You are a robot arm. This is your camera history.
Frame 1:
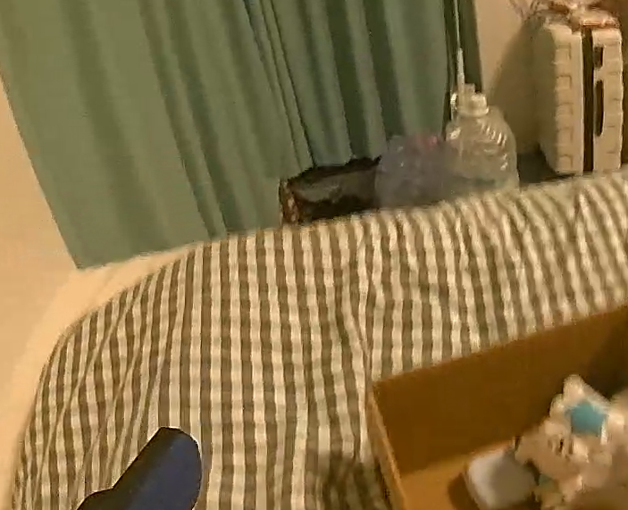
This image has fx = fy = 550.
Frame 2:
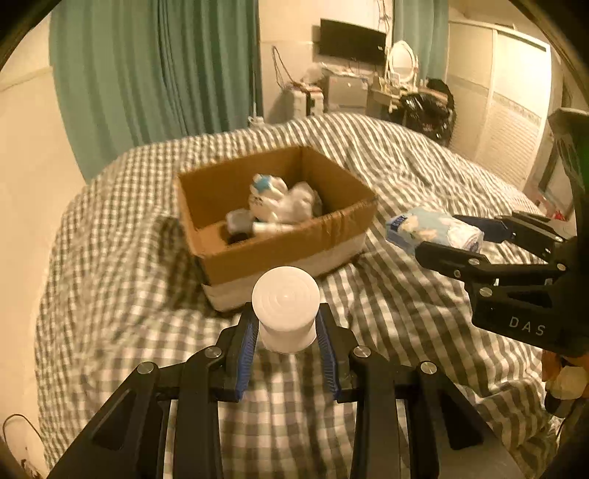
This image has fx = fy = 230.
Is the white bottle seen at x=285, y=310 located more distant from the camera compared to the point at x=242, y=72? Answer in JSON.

{"answer": false}

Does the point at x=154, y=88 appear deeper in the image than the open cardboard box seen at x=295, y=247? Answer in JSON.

{"answer": true}

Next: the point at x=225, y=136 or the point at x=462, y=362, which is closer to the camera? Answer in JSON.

{"answer": "point at x=462, y=362"}

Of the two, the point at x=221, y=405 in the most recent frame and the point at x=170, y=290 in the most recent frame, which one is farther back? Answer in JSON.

{"answer": "point at x=170, y=290 in the most recent frame"}

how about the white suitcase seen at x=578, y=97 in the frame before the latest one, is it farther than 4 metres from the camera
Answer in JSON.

{"answer": false}

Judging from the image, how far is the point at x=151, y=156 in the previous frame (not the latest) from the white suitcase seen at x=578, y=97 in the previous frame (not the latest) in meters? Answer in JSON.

{"answer_m": 1.40}

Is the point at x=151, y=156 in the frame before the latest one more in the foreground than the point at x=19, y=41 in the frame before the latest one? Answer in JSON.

{"answer": false}

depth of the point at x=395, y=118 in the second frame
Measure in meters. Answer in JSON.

{"answer_m": 1.36}

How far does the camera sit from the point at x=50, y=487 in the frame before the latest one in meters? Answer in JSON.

{"answer_m": 0.43}

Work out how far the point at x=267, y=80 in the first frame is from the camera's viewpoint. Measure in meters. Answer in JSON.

{"answer_m": 2.20}

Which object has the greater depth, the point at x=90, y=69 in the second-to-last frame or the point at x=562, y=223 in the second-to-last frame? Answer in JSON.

{"answer": "point at x=90, y=69 in the second-to-last frame"}

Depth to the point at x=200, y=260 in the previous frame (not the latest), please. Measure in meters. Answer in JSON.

{"answer_m": 0.55}

